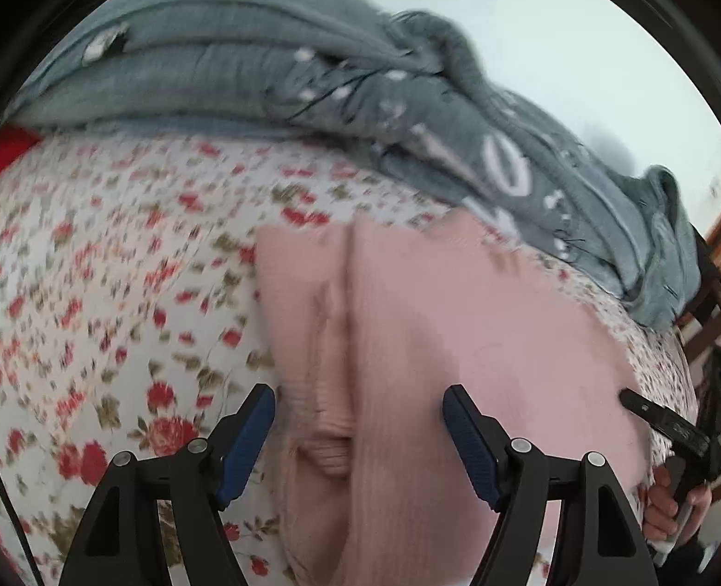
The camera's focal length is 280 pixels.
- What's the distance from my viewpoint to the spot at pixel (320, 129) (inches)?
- 12.0 inches.
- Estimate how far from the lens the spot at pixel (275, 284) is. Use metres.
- Its depth is about 0.151 metres.
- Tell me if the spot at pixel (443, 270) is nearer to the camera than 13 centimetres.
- Nope.
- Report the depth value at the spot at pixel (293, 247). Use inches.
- The depth is 6.8 inches.
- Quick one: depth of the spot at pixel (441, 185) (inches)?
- Roughly 12.6 inches from the viewpoint.
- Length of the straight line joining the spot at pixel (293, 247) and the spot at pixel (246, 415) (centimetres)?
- Just about 11.2 centimetres.
